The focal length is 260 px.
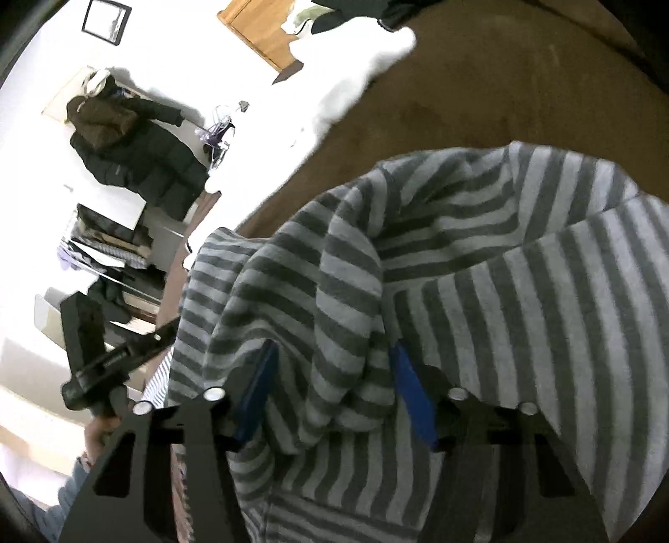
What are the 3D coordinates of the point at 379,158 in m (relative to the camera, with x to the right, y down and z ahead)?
(0.043, -0.113, 0.227)

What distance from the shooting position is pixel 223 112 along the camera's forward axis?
132.6cm

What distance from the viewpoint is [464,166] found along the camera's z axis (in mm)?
121

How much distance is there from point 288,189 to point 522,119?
27.8 centimetres

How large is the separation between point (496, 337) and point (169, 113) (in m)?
1.858

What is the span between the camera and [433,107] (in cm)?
19.9

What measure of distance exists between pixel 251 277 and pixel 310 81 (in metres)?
0.510

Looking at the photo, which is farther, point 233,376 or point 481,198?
point 481,198

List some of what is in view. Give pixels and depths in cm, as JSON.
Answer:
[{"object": "dark coat", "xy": [134, 155], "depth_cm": 101.4}]

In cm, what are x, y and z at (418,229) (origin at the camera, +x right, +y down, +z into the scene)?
(4.6, -2.6, 13.4)

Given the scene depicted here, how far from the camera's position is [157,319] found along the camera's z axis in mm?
538

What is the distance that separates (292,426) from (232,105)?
173.5cm

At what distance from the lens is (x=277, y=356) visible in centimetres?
11.1

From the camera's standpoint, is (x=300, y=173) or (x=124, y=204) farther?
(x=124, y=204)

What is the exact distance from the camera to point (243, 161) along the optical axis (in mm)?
449

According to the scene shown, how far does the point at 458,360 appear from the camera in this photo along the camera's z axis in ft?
0.306

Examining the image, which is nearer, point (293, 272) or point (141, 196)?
point (293, 272)

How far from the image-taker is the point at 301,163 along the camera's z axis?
0.318 m
